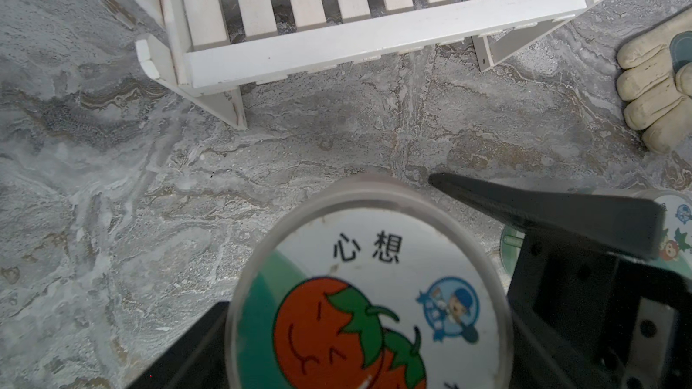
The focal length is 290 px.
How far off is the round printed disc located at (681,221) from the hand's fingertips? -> 13.7 inches
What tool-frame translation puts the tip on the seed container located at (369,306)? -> right: 0.0 inches / up: 0.6 inches / back: 0.3 inches
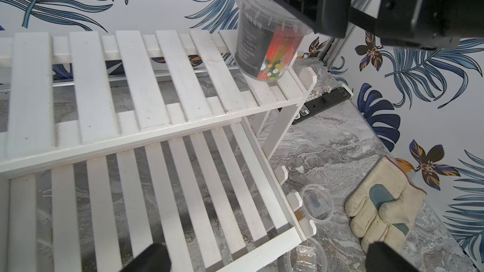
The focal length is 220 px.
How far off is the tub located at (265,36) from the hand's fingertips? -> 5.8 inches
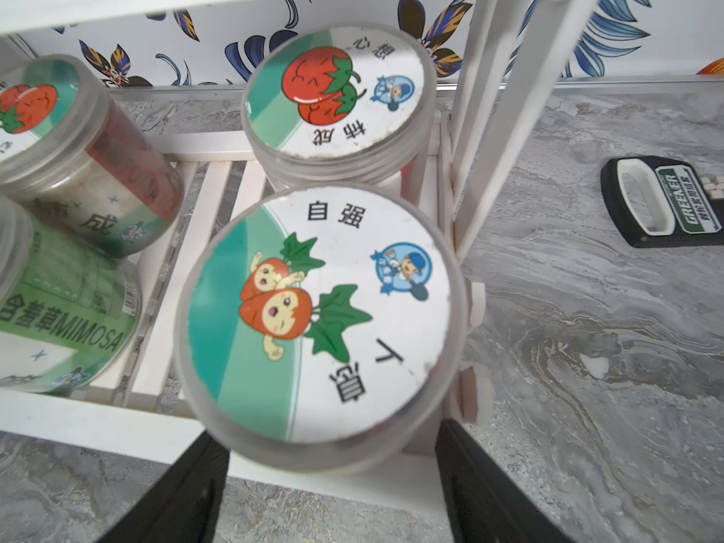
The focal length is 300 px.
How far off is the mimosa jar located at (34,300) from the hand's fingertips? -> 6.0 inches
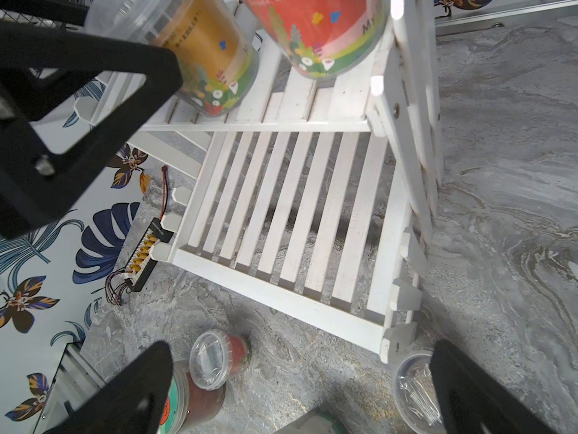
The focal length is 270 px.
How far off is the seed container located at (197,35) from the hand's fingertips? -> 5.8 inches
